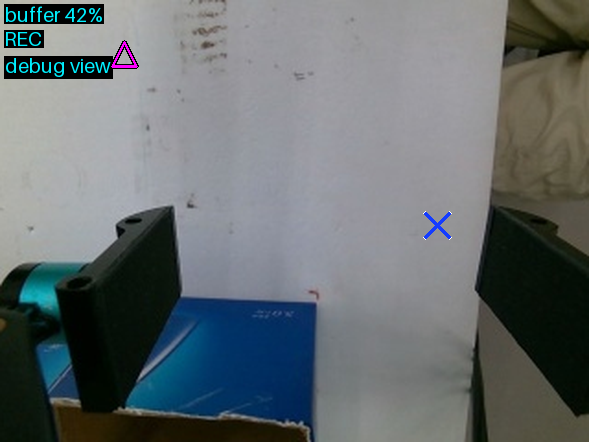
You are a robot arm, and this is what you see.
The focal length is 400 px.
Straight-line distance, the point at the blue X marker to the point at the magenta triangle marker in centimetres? around 30.4 centimetres
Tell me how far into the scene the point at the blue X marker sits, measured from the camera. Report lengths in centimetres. around 34.3 centimetres
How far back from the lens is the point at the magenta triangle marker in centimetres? around 33.7 centimetres
